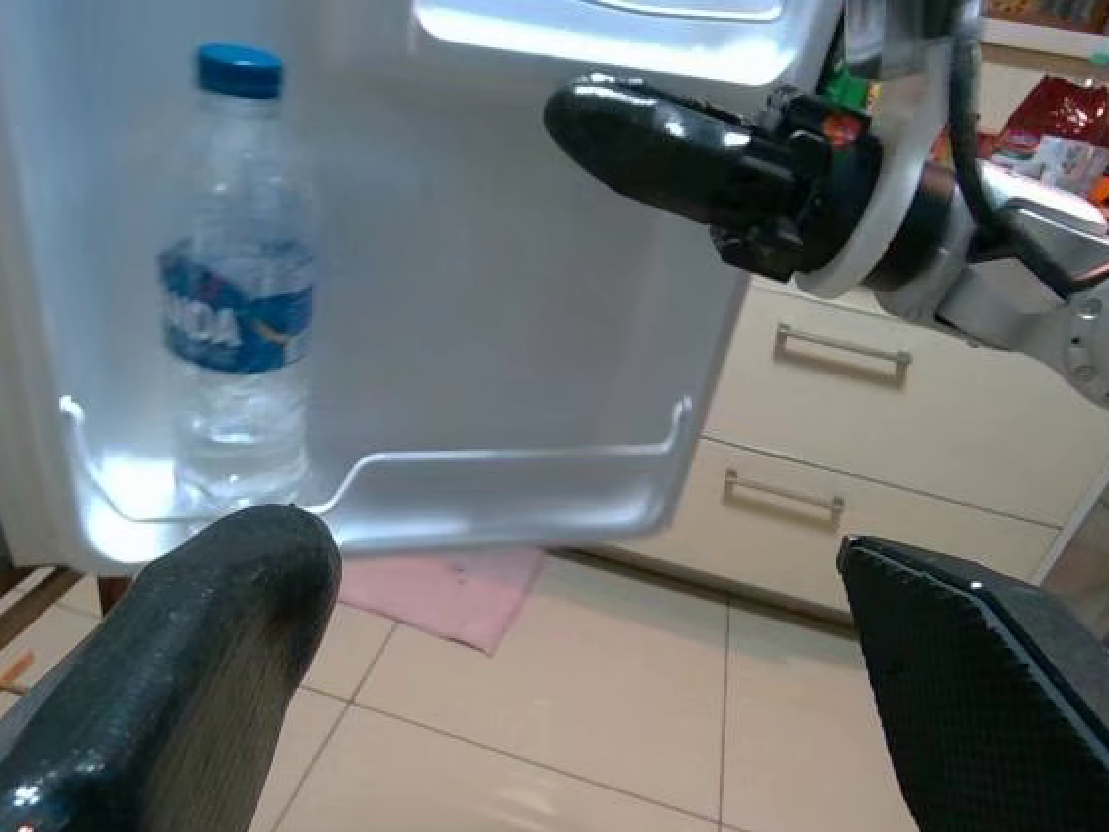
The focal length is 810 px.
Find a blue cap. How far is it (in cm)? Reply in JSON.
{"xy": [232, 70], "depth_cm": 25.6}
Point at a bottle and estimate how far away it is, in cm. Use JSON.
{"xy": [236, 267], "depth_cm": 28.5}
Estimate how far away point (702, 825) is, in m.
1.004
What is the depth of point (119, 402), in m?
0.347
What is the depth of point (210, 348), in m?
0.299
